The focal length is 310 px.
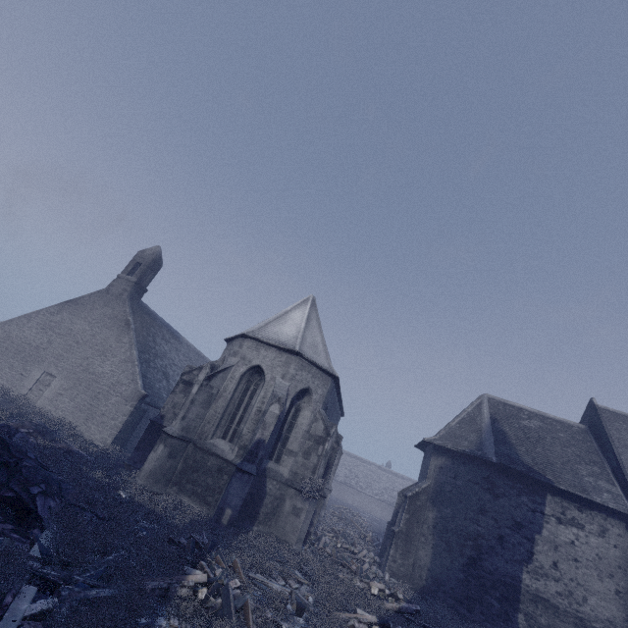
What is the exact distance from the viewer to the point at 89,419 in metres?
17.6

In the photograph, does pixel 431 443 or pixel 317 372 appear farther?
pixel 431 443

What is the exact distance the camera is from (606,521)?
14.6 metres

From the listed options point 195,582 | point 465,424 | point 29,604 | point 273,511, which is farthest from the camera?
point 465,424

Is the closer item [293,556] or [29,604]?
[29,604]

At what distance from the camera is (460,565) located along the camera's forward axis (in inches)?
583

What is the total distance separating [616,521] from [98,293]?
1271 inches

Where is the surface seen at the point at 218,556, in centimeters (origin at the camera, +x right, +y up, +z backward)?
(-249, -633, -819)

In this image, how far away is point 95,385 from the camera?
61.3 ft

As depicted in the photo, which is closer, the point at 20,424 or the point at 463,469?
the point at 20,424

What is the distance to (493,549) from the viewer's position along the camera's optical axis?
14.6m

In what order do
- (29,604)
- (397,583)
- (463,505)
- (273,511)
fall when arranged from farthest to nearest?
(463,505) → (397,583) → (273,511) → (29,604)

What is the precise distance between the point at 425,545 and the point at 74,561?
16.4 meters

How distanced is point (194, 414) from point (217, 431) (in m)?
1.26

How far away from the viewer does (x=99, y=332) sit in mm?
20656

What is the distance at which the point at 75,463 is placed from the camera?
10.6 metres

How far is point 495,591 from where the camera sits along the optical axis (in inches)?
548

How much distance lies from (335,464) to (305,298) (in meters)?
13.2

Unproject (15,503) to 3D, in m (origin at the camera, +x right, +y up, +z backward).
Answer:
(-6.52, -4.14, -6.85)

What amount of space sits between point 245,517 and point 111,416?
1013cm

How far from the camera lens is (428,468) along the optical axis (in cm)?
1845

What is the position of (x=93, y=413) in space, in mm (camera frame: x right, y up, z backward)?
(-12453, -5630, -17750)

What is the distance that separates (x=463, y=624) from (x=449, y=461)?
6.78 m
